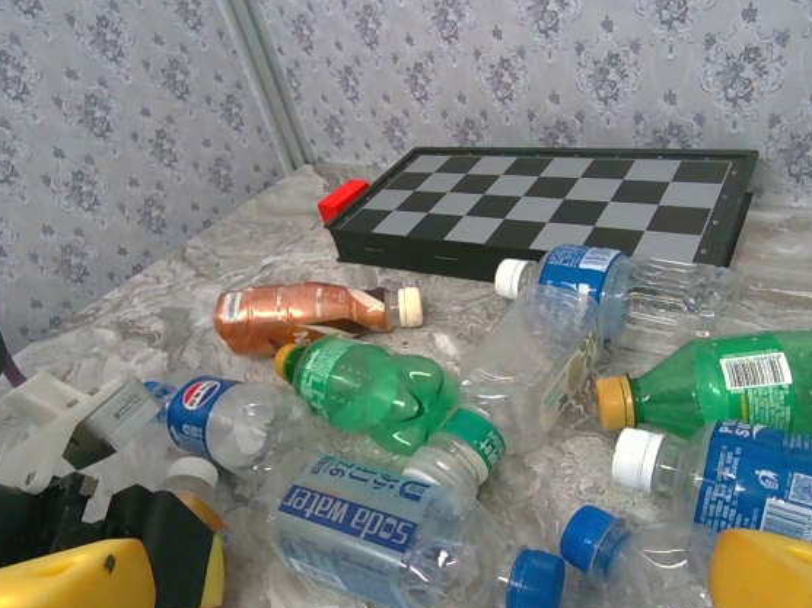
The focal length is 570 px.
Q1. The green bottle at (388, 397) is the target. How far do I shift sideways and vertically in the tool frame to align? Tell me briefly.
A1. Shift 2.2 cm to the left and 9.9 cm down.

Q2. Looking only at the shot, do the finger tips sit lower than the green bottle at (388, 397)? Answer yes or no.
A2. Yes.

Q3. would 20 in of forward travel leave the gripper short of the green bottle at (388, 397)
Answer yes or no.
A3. no

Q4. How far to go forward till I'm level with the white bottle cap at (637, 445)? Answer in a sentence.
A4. The axial distance from the jaws to the white bottle cap at (637, 445) is 16.5 cm.

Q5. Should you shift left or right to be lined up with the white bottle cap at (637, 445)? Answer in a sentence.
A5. The white bottle cap at (637, 445) lies to the gripper's right.

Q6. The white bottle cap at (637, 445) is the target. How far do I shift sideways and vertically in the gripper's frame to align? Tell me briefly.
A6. Go 10.6 cm to the right and 9.3 cm down.

